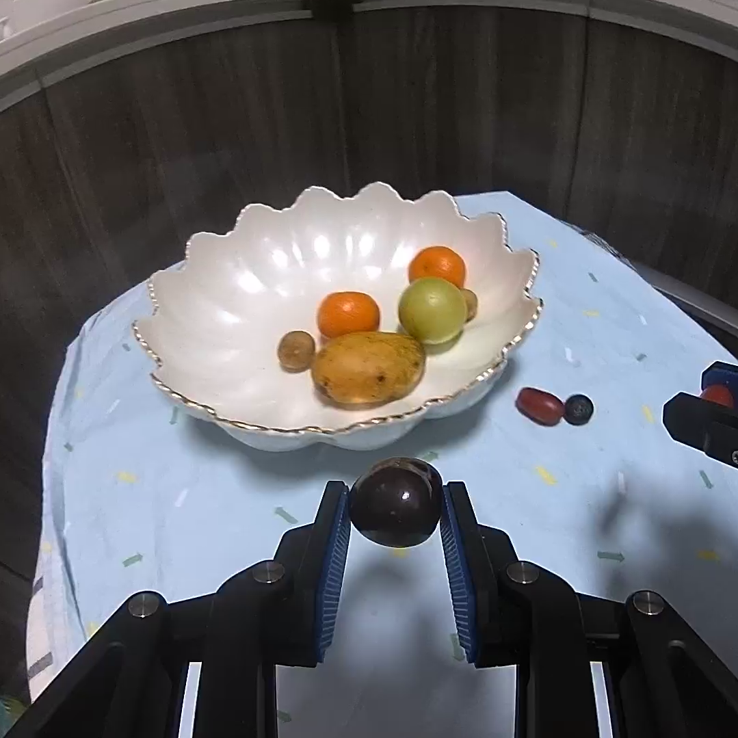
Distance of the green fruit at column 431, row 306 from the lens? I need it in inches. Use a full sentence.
Looking through the camera, the green fruit at column 431, row 306 is about 10.8 inches away.
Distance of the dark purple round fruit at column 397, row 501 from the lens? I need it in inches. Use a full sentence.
Looking through the camera, the dark purple round fruit at column 397, row 501 is about 4.3 inches away.
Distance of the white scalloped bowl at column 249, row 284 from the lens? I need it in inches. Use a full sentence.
Looking through the camera, the white scalloped bowl at column 249, row 284 is about 13.7 inches away.
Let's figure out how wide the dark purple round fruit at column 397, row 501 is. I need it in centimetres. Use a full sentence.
The width across the dark purple round fruit at column 397, row 501 works out to 2.6 centimetres.
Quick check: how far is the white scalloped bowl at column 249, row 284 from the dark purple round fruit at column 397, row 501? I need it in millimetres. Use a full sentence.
distance from the white scalloped bowl at column 249, row 284 to the dark purple round fruit at column 397, row 501 is roughly 296 millimetres
